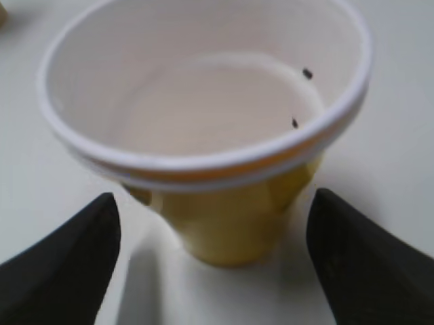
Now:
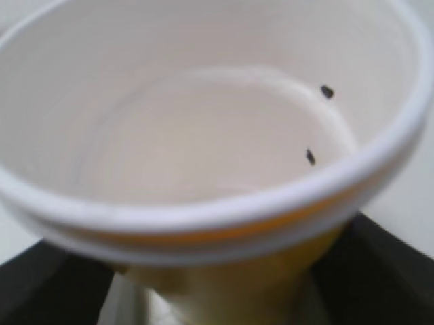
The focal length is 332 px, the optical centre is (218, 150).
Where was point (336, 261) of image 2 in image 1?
on the gripper
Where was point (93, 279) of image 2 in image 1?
on the gripper
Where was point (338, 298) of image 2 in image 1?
on the gripper
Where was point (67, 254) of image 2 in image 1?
on the gripper
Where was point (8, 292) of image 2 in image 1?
on the gripper
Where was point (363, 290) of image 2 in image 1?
on the gripper
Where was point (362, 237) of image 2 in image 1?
on the gripper
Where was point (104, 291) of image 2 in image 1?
on the gripper
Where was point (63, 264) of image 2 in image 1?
on the gripper
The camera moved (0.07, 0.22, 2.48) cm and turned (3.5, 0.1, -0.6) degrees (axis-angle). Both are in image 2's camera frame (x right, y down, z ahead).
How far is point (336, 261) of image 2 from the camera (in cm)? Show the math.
Match in image 1: it moves with the camera, so can't triangulate
Depth by eye ≈ 9.8 cm
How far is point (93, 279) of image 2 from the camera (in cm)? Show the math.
Match in image 1: it moves with the camera, so can't triangulate
Depth by eye ≈ 9.4 cm
